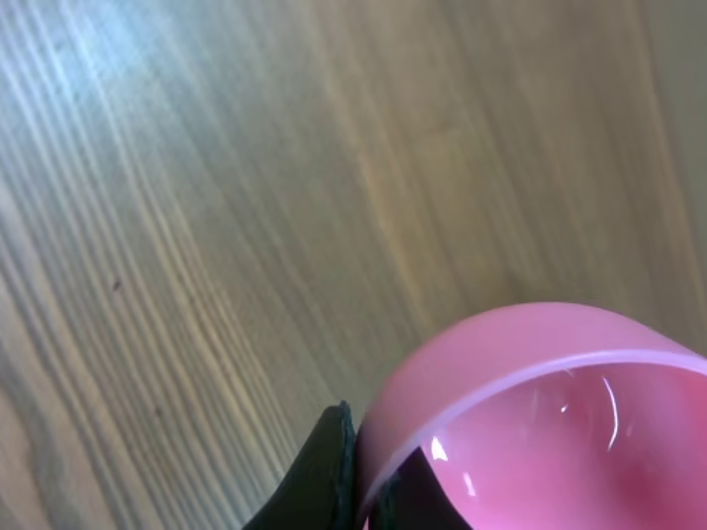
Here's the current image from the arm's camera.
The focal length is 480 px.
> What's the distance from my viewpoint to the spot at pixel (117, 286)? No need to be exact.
about 11 in
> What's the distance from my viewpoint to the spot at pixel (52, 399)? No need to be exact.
about 10 in
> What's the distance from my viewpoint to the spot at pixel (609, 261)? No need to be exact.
about 19 in
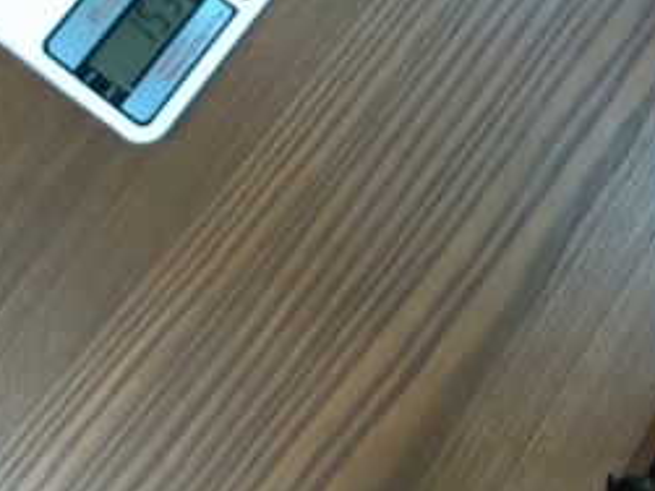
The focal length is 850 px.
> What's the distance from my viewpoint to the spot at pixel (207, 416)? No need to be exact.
about 14 in
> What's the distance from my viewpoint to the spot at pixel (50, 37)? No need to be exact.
about 13 in
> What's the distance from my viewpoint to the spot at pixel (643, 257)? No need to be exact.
about 16 in
